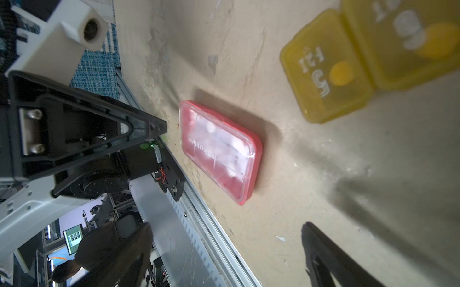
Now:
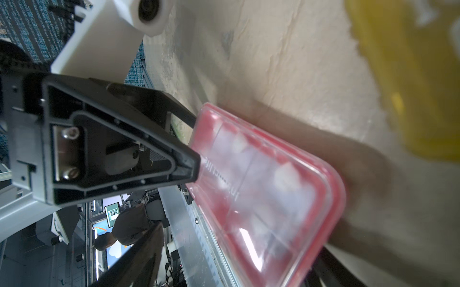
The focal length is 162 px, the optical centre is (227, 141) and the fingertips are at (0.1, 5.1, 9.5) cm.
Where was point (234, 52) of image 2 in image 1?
[219, 69]
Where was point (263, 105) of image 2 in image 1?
[242, 107]
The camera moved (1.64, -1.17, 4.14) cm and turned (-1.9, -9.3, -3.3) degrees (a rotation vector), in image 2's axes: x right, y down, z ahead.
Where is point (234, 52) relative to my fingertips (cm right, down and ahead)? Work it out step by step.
In image 1: (219, 69)
Lens distortion: small
With the camera's turn undone = (219, 69) rotated by (1.9, 9.3, 3.3) degrees = (250, 62)
Parallax in x = 250 - 234 = 16 px
Pixels from centre = 250 - 227 = 23 px
Depth = (focal length × move right - pixels from centre × move ahead) / parallax = (162 × 1.64 - 23 × 4.14) / 16 = (265.68 - 95.22) / 16 = 170.46 / 16 = 10.7 cm
Right of the camera ≈ 0.5 cm
Down from the camera ≈ -5.6 cm
From the fingertips = (right, down, depth) - fingertips = (0.5, -5.6, 10.7) - (0.1, 5.1, 9.5) = (0.4, -10.7, 1.2) cm
Between the fingers? no
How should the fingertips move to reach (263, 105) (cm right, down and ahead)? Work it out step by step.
In image 1: (242, 107)
Lens distortion: small
With the camera's turn undone = (242, 107) rotated by (1.9, 9.3, 3.3) degrees = (272, 102)
Parallax in x = 272 - 263 = 9 px, too small to triangulate
Depth by eye ≈ 9.9 cm
Right of the camera = (x - centre x) × depth / focal length = (263 - 227) × 9.9 / 162 = 2.2 cm
Down from the camera = (y - centre y) × depth / focal length = (105 - 141) × 9.9 / 162 = -2.2 cm
From the fingertips = (right, down, depth) - fingertips = (2.2, -2.2, 9.9) - (0.1, 5.1, 9.5) = (2.1, -7.3, 0.4) cm
Between the fingers? no
